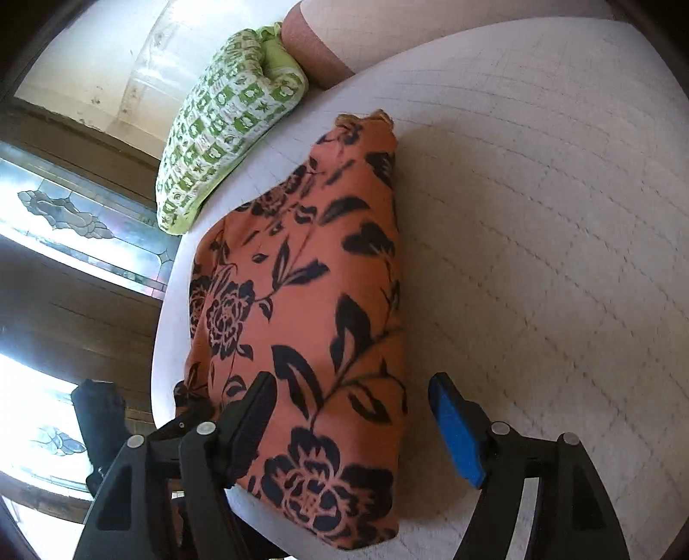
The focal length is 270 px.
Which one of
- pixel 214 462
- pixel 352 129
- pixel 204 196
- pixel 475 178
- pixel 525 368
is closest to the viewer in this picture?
pixel 214 462

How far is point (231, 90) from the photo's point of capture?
350mm

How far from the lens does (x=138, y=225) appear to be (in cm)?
82.1

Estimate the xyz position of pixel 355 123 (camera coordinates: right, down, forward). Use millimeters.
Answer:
(7, -140, 176)

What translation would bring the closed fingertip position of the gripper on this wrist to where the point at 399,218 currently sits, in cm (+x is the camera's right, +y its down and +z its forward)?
(3.3, -8.9, 3.2)

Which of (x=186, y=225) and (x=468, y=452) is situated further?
(x=186, y=225)

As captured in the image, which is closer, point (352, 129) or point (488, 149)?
point (488, 149)

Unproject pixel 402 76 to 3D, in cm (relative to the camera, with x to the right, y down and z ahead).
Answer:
(7.5, -30.3, 25.7)

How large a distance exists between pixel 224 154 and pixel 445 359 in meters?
0.546

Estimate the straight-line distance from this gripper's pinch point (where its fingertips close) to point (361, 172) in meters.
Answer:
0.118

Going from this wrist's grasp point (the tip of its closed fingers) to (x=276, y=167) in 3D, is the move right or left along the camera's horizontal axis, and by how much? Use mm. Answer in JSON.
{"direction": "left", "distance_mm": 107}

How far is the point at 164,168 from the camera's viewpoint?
481 mm

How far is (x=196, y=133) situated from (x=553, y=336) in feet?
2.073

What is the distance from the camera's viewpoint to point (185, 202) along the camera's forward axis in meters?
0.512

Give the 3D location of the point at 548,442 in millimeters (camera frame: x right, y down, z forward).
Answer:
(67, 47, 59)

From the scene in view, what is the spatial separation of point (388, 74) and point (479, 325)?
39.8 cm

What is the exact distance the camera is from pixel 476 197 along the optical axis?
0.420 feet

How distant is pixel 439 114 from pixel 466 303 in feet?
0.567

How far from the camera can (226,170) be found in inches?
18.89

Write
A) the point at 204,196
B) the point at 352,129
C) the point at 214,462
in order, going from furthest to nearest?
the point at 204,196 → the point at 352,129 → the point at 214,462

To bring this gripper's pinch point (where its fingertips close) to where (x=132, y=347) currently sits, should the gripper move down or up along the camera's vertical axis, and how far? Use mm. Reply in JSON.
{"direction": "down", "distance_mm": 154}

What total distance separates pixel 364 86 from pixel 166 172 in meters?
0.497

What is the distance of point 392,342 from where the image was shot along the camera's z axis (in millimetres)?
115

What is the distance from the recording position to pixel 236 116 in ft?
1.248

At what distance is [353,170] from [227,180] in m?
0.499

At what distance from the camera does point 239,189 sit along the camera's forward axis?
0.421 meters

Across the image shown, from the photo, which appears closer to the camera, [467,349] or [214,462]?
[214,462]
